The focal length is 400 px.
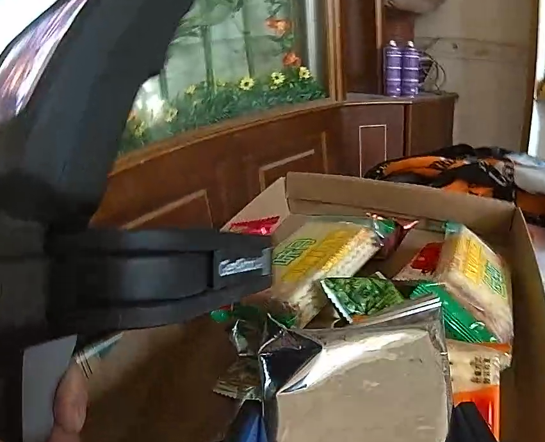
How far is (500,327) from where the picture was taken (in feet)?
0.528

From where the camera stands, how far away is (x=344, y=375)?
103 millimetres

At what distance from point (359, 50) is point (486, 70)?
20.75 inches

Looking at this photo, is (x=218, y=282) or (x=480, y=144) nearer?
(x=218, y=282)

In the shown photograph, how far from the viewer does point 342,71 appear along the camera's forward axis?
130.0cm

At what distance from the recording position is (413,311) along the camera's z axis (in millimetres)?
120

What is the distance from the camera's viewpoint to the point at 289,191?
35.3 cm

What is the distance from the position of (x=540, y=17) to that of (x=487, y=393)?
4.588ft

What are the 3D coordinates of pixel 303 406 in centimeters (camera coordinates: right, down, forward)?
(0.7, 5.0, 9.8)

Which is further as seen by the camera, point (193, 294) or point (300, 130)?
point (300, 130)

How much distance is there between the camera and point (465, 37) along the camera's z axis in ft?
4.614

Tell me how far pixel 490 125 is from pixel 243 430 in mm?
1696

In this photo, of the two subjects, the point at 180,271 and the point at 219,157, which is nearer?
the point at 180,271

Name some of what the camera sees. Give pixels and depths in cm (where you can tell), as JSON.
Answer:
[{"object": "crumpled silver packet", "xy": [356, 414], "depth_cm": 9.4}, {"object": "orange pack", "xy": [482, 402]}]

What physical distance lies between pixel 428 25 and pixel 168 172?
1295mm

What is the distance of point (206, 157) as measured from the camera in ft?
3.421

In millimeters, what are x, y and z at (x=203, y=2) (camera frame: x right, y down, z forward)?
(-227, -635, 1005)

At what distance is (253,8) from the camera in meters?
1.118
